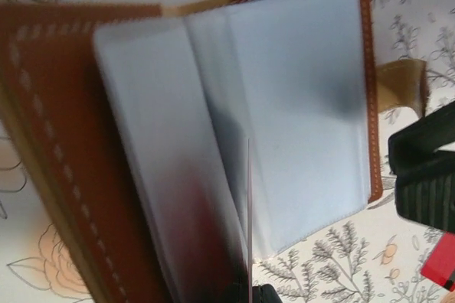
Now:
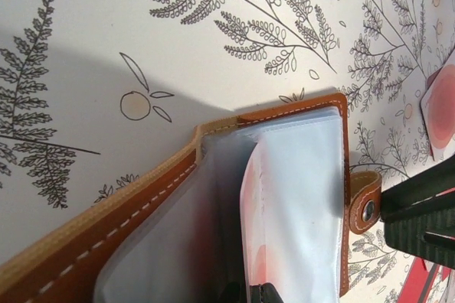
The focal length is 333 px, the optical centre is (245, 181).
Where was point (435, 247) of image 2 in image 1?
moved
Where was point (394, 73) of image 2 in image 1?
out of view
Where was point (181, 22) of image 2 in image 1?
out of view
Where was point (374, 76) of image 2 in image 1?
out of view
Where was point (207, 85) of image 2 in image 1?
out of view
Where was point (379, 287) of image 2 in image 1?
hidden
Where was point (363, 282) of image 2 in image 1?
hidden
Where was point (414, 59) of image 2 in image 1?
out of view
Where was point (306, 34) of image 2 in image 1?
out of view
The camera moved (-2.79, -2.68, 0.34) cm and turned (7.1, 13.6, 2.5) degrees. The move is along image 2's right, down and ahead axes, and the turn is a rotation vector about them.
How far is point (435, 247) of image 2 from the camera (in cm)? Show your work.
In image 1: it moved, so can't triangulate
Depth ~ 14.0 cm
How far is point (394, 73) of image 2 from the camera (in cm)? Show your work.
In image 1: out of view, so can't triangulate
Depth ~ 17.2 cm
